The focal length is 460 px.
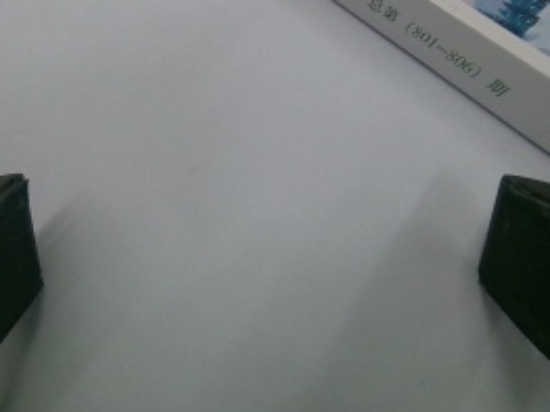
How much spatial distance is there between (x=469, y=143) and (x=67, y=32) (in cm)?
10.7

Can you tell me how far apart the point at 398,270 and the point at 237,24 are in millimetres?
76

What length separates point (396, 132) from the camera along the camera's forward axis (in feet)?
0.376

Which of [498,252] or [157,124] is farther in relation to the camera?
[157,124]

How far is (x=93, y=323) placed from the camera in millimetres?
91

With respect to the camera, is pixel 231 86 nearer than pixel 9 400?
No

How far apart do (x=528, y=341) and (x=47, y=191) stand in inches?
4.24

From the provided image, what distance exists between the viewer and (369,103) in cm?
11.7

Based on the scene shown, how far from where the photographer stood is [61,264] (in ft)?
0.310

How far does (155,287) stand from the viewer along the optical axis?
0.095 metres

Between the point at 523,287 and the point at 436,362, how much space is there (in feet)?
0.087

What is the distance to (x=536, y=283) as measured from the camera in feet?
0.252

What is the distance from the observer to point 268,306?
9.7cm

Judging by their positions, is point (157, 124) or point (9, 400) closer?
point (9, 400)

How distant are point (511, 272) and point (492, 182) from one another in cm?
3.6

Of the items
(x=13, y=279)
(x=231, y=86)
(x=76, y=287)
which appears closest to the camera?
(x=13, y=279)

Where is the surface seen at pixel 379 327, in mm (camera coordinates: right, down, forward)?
(22, 25, 98)

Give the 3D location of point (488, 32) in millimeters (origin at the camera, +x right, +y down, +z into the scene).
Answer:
(48, -39, 107)

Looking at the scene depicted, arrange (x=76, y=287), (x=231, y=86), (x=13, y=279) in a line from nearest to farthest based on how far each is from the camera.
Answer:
(x=13, y=279) → (x=76, y=287) → (x=231, y=86)

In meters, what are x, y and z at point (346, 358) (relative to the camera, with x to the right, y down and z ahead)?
(0.014, 0.031, 0.095)

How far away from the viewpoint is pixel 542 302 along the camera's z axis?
0.076 m

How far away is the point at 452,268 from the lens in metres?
0.104

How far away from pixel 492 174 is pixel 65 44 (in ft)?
0.369
